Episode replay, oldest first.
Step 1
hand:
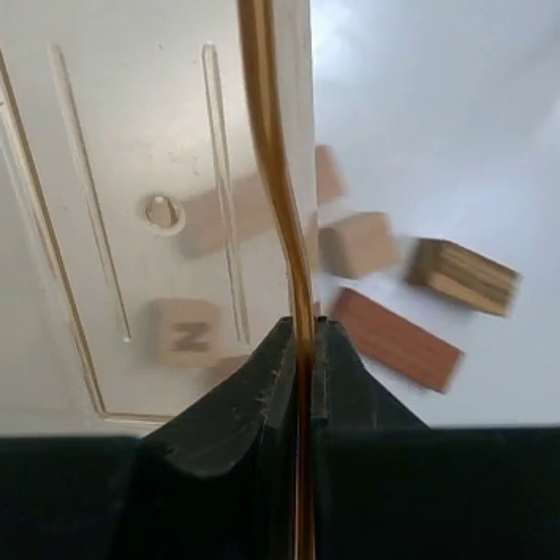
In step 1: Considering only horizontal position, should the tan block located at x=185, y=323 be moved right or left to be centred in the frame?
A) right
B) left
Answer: A
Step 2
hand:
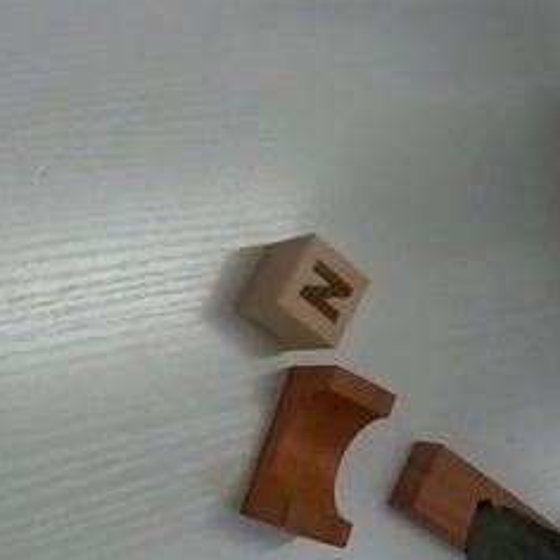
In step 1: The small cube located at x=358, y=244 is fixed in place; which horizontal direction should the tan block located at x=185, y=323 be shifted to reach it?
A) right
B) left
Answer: A
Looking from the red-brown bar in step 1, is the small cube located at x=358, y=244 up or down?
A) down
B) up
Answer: B
